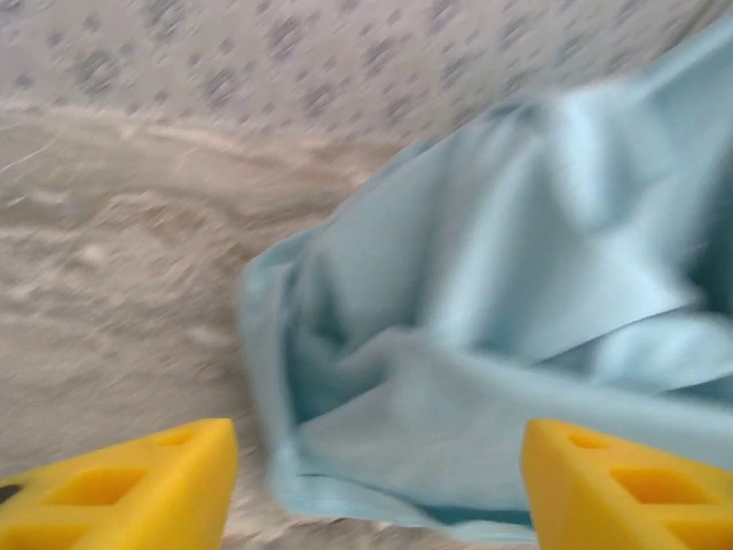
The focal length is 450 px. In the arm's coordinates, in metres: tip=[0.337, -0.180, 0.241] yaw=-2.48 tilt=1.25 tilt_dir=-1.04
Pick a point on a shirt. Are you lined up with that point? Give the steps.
Shirt: at (493, 345)
Going straight down, the gripper lands: below the image
Offset right in the image ≈ 0.056 m
Offset up in the image ≈ 0.058 m
Image right, in the arm's axes = (cos(yaw), sin(yaw)) = (cos(-2.48), sin(-2.48)) = (-0.789, -0.614)
Image up, in the arm's axes = (-sin(yaw), cos(yaw)) = (0.614, -0.789)
Move = offset right × image right + offset up × image up = 0.056 × (-0.789, -0.614) + 0.058 × (0.614, -0.789) = (-0.009, -0.080) m
Goal = tip + move = (0.337, -0.180) + (-0.009, -0.080) = (0.328, -0.260) m
Length of the move = √((-0.009)² + (-0.080)²) = 0.081 m
Lined up (within 0.02 m)? 0.081 ≥ 0.02, so no
